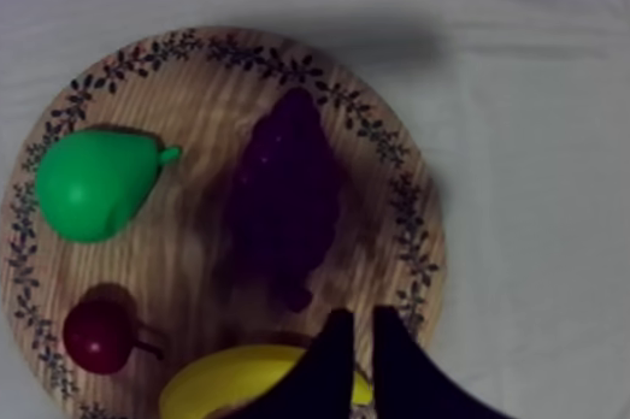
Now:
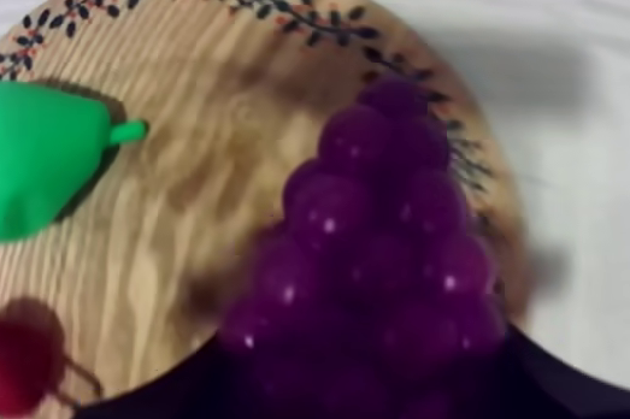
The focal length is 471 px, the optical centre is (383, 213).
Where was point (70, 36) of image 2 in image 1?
[112, 93]
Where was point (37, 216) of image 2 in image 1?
[121, 219]
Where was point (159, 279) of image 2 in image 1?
[203, 249]
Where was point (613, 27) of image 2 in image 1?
[479, 38]
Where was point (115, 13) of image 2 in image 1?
[144, 74]
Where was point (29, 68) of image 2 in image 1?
[83, 118]
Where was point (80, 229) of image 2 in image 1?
[141, 225]
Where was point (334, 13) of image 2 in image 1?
[293, 62]
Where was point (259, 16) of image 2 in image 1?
[246, 68]
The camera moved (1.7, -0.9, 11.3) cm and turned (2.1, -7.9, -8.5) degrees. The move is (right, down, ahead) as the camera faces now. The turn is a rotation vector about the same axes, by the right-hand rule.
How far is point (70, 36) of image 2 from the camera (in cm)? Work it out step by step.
Match in image 1: (112, 93)
Lens distortion: too large to triangulate
Estimated depth ≈ 16.3 cm
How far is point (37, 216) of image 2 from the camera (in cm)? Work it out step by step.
Match in image 1: (121, 219)
Lens distortion: too large to triangulate
Estimated depth ≈ 14.2 cm
